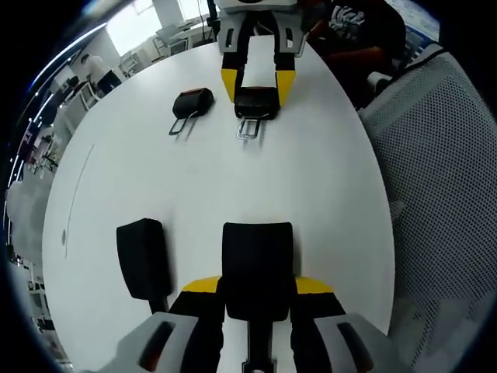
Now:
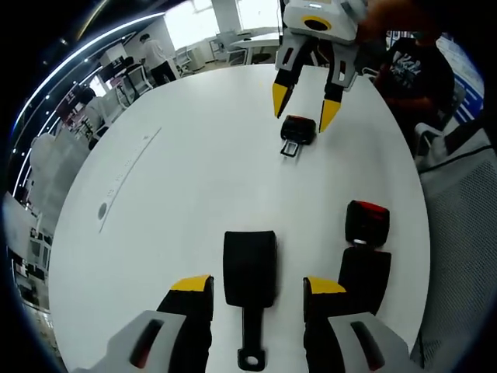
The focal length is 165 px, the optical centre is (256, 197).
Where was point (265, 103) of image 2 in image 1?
[173, 87]
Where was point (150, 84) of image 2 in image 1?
[98, 97]
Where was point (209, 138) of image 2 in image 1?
[124, 139]
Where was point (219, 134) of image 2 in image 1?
[131, 131]
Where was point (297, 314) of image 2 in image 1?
hidden
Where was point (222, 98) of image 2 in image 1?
[141, 95]
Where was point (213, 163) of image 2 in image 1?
[124, 161]
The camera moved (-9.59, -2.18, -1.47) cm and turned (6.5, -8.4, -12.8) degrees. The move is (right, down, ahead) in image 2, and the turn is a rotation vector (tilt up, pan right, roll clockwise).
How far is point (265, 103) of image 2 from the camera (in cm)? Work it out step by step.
Same point in image 1: (173, 87)
Lens distortion: too large to triangulate
Estimated depth: about 30.5 cm
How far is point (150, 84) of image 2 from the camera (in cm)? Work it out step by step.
Same point in image 1: (98, 97)
Lens distortion: too large to triangulate
Estimated depth: about 191.6 cm
